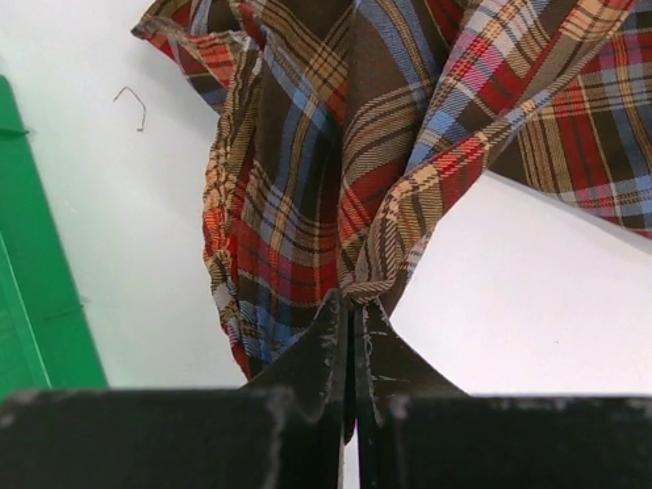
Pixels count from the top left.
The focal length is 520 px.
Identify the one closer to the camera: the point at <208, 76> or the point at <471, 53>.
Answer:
Between the point at <208, 76> and the point at <471, 53>, the one more in the foreground is the point at <471, 53>.
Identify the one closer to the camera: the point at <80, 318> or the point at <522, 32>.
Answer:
Between the point at <80, 318> and the point at <522, 32>, the one more in the foreground is the point at <522, 32>.
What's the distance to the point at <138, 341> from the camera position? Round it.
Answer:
Seen from the camera, the point at <138, 341> lies at a depth of 36 centimetres.
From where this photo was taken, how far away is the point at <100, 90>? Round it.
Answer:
Measured from the camera, the point at <100, 90> is 36 centimetres away.
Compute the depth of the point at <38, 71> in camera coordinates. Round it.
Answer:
The camera's distance to the point at <38, 71> comes out to 37 centimetres.
